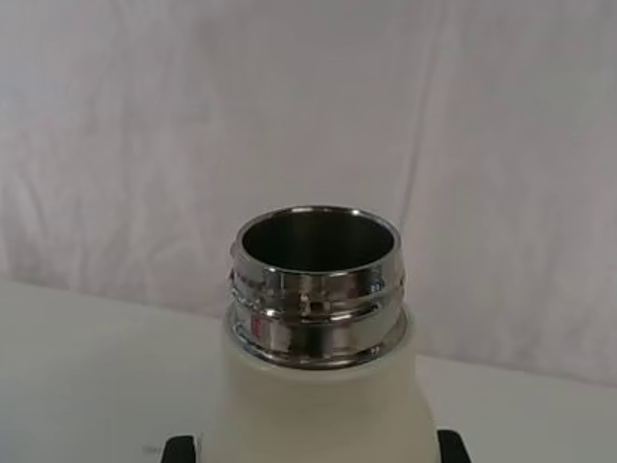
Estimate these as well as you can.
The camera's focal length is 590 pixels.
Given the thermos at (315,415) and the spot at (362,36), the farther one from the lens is the spot at (362,36).
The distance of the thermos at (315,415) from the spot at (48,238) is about 58.1cm.
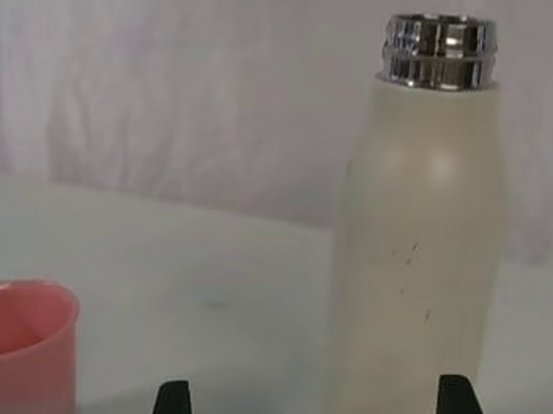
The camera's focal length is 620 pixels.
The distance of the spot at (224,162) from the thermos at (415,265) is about 48.3cm.
